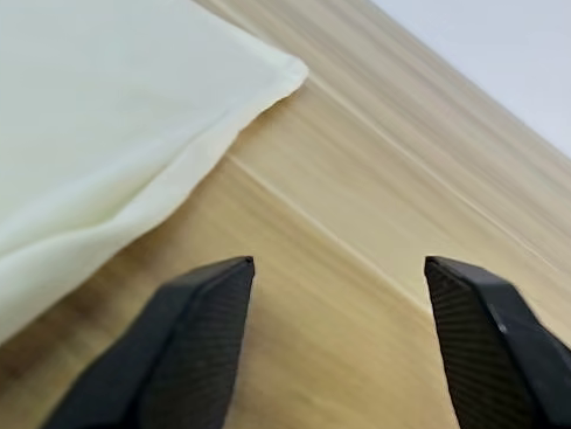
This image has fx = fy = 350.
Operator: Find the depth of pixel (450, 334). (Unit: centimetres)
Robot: around 8 centimetres
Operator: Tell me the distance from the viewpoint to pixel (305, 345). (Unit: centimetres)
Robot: around 11 centimetres
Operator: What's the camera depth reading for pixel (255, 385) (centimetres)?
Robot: around 10 centimetres
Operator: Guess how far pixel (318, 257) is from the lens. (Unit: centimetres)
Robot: around 13 centimetres
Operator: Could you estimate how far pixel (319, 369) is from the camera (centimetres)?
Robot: around 10 centimetres
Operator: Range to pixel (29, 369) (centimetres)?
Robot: around 8 centimetres
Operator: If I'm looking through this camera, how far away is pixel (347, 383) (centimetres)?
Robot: around 10 centimetres
